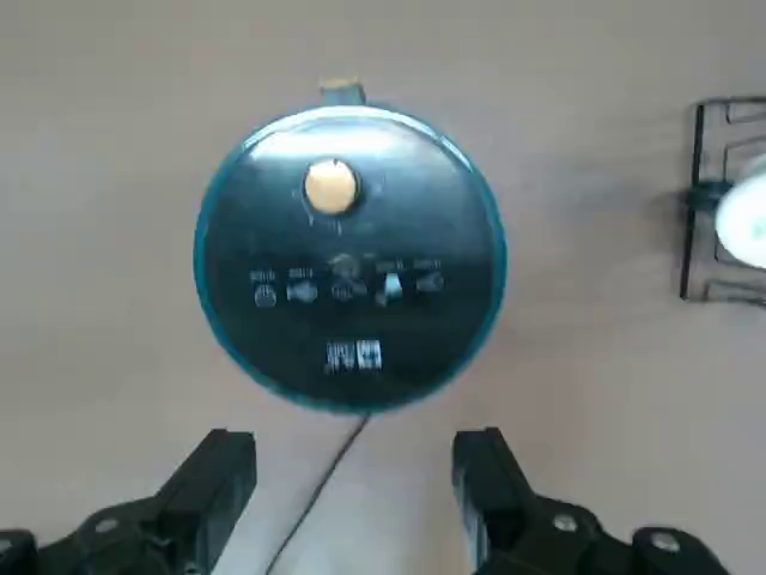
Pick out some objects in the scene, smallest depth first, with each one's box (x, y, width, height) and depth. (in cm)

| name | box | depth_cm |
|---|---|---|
| dark teal rice cooker | [194, 83, 312, 330] | 30.4 |
| black metal rack | [680, 96, 86, 212] | 51.3 |

